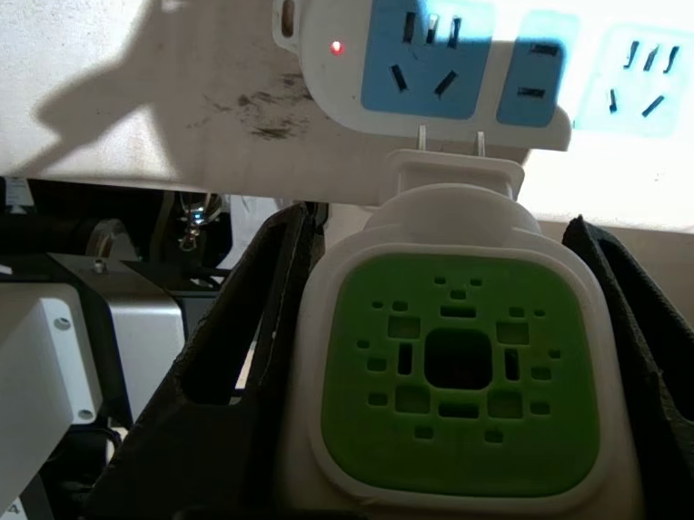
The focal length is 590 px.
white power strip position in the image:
[558, 63]
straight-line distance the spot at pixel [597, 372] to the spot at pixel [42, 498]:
0.454 m
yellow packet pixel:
Not in view
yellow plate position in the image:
Not visible
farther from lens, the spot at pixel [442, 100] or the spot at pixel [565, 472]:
The spot at pixel [442, 100]
